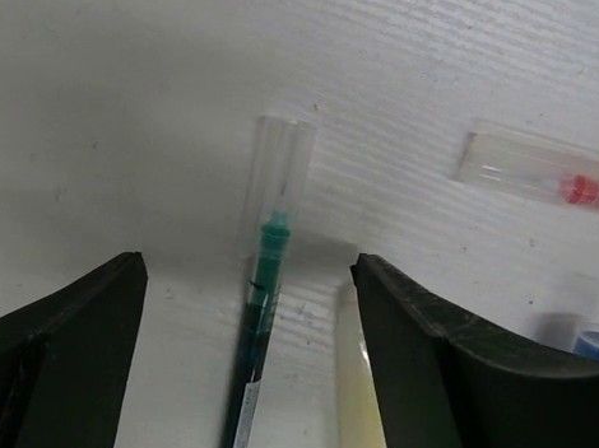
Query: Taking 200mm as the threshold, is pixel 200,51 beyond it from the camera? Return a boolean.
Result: False
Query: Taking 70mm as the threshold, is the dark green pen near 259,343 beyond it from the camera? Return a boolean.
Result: True
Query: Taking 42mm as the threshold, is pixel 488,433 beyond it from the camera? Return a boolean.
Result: True
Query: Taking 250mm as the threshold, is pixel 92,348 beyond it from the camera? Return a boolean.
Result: False
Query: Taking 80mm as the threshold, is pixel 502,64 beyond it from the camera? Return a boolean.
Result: True
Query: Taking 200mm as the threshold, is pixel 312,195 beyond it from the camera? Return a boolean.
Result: False
